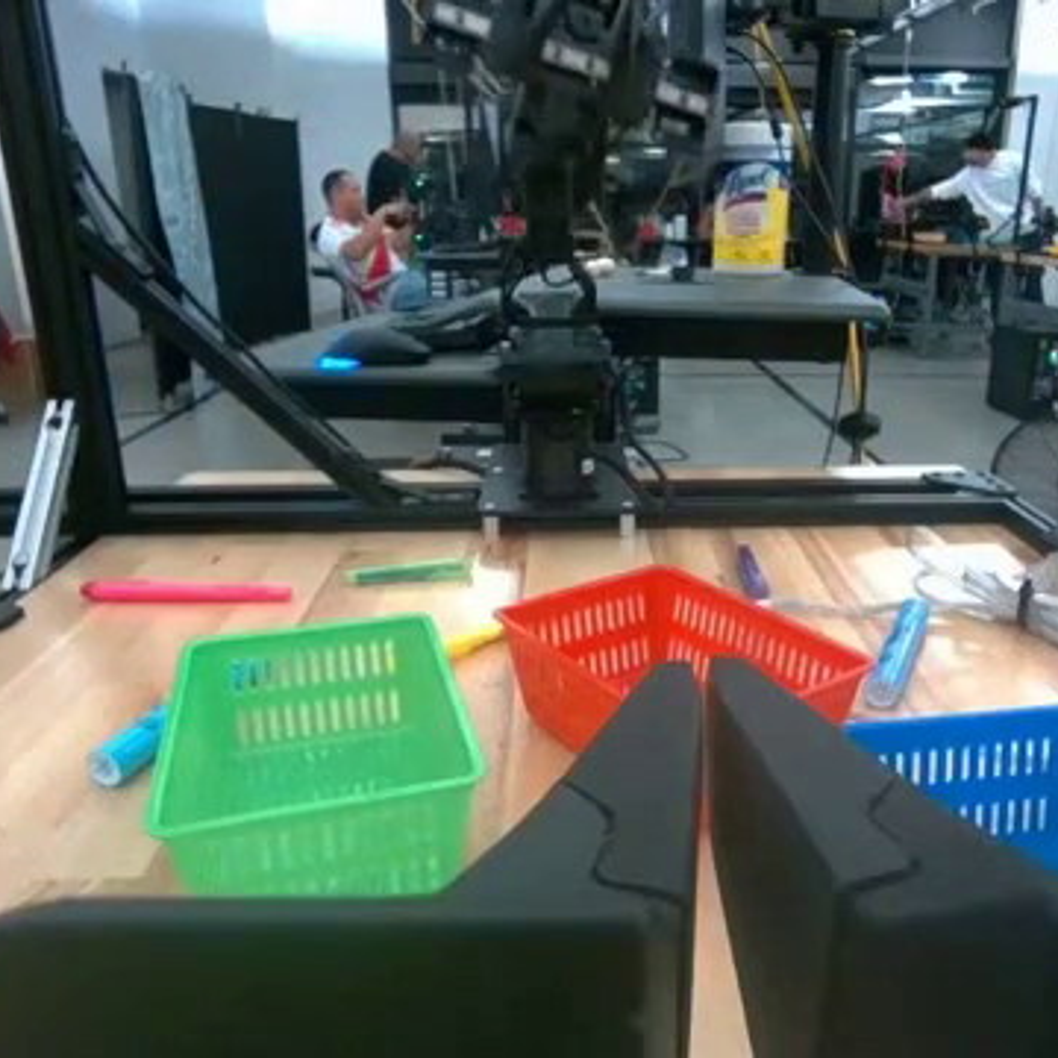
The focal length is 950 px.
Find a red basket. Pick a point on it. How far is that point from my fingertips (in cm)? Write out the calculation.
Where the fingertips would meet: pixel (702, 698), depth ~ 10.9 cm
Red basket: pixel (642, 618), depth ~ 52.1 cm
Ahead = object depth - fingertip depth = 52.1 - 10.9 = 41.2 cm
Right of the fingertips ~ 0.7 cm
Down from the fingertips ~ 2.6 cm
Total distance = sqrt(ahead**2 + right**2 + down**2) = sqrt(41.2**2 + 0.7**2 + 2.6**2) = 41.3 cm
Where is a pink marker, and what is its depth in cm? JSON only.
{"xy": [101, 589], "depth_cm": 63.1}
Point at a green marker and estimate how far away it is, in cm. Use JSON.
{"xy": [448, 568], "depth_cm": 67.5}
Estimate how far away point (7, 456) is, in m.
4.193
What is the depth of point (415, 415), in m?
1.100
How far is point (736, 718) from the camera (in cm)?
8.7
